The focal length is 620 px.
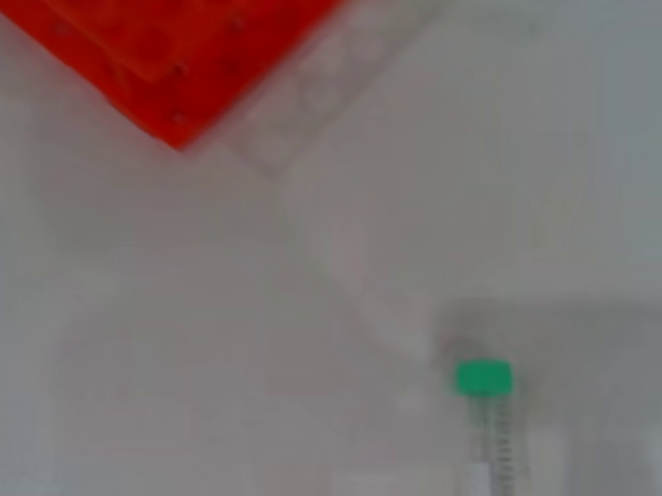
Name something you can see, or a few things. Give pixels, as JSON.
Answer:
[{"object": "test tube rack", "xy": [177, 63]}]

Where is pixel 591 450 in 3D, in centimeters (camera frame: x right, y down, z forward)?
(11.4, 9.0, 28.5)

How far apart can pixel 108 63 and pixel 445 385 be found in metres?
0.223

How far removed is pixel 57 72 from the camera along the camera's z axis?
1.068 ft

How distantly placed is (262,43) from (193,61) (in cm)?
3.5

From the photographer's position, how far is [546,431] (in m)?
0.286

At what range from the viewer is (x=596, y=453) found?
0.285 metres

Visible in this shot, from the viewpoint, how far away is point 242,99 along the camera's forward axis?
0.324 metres

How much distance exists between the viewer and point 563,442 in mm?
285

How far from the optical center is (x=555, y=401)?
0.950 feet

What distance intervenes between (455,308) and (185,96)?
168 mm

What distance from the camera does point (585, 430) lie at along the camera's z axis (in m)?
0.287

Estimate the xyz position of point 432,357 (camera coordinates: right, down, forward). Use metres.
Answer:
(0.044, 0.050, 0.294)

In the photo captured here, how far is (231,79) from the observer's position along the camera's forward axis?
315 millimetres

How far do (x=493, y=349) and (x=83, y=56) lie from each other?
243mm
